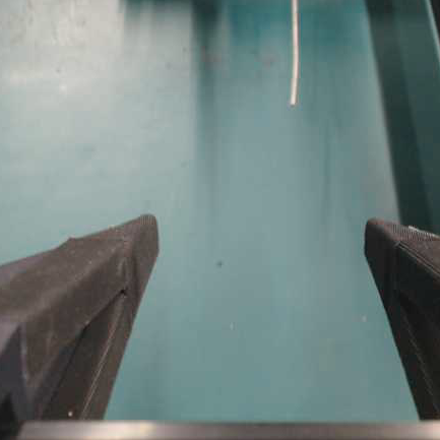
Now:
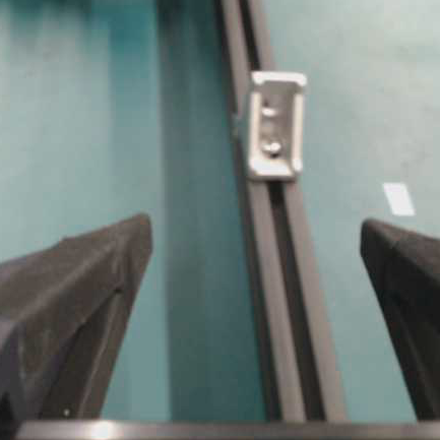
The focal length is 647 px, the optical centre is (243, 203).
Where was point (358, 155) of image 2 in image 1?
out of view
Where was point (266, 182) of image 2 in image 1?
out of view
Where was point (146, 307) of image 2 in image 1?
hidden
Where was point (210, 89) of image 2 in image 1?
[430, 90]
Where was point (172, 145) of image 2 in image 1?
[399, 150]
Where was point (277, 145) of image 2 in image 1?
out of view
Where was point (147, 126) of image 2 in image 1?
[373, 130]
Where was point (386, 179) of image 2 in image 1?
out of view
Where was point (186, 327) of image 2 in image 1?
hidden
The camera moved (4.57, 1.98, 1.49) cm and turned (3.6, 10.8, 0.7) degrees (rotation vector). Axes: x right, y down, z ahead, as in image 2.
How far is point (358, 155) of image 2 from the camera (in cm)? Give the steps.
In image 1: out of view, so can't triangulate
Depth ≈ 30.6 cm
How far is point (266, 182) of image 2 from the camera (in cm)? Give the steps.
In image 1: out of view, so can't triangulate
Depth ≈ 23.5 cm
